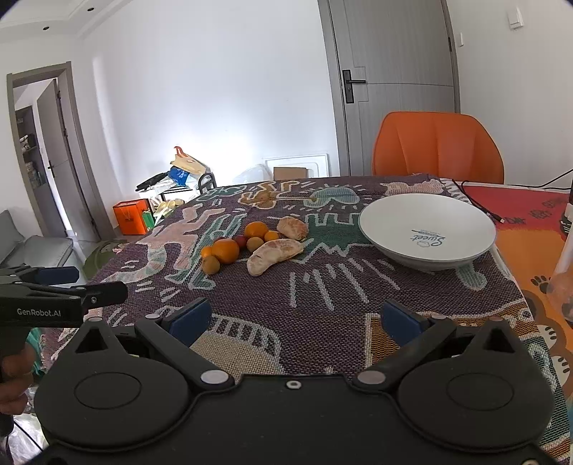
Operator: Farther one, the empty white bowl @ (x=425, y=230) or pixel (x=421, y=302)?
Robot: the empty white bowl @ (x=425, y=230)
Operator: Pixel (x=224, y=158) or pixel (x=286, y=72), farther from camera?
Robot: pixel (x=224, y=158)
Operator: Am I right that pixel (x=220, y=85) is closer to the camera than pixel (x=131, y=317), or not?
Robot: no
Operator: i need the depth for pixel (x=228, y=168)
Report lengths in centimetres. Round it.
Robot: 203cm
